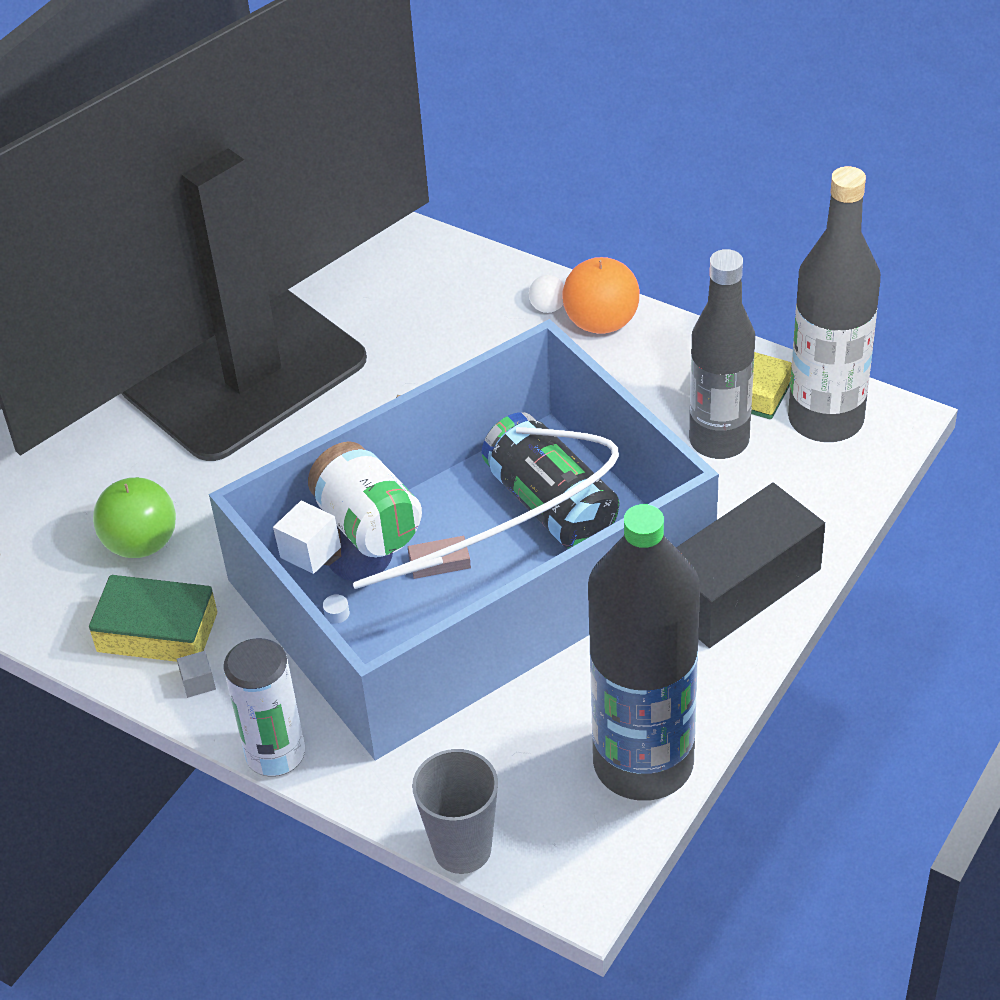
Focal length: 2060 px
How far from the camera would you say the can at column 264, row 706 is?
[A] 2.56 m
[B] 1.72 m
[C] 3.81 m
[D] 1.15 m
[B] 1.72 m
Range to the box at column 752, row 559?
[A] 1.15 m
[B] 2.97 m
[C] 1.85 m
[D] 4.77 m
[C] 1.85 m
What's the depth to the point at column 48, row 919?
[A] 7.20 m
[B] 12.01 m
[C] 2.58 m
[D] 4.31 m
[C] 2.58 m
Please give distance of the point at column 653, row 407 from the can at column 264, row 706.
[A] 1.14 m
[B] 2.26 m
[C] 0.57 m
[C] 0.57 m
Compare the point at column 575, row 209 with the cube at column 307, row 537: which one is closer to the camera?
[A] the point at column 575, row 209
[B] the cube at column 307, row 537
[B] the cube at column 307, row 537
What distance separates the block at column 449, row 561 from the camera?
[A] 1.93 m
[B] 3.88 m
[A] 1.93 m
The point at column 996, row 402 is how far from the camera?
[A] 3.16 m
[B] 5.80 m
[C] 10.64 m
[A] 3.16 m
